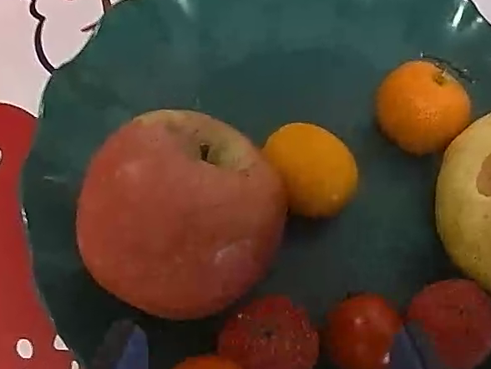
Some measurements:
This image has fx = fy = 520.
Prompt: If the orange fruit at <424, 105> slid steadily leftward across the picture while the red apple at <183, 212> stayed put, would their side-to-side gap shrink at first?
(A) yes
(B) no
Response: (A) yes

Prompt: If a divider is placed between the orange fruit at <424, 105> and the red apple at <183, 212>, on which side of it in the image does the red apple at <183, 212> end up, right or left?
(A) left
(B) right
Response: (A) left

